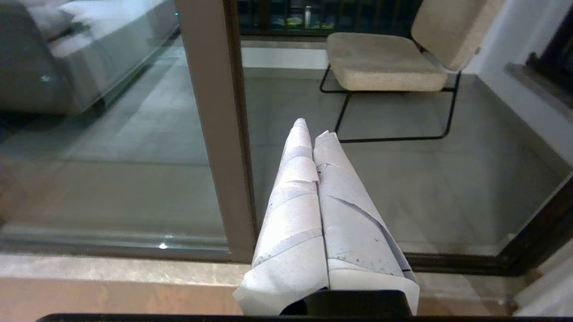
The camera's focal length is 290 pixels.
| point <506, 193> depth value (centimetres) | 135 |
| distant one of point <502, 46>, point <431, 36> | point <502, 46> |
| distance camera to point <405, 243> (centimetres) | 117 |
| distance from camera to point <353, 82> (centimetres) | 137 |
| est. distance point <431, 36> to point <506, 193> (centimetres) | 89 |
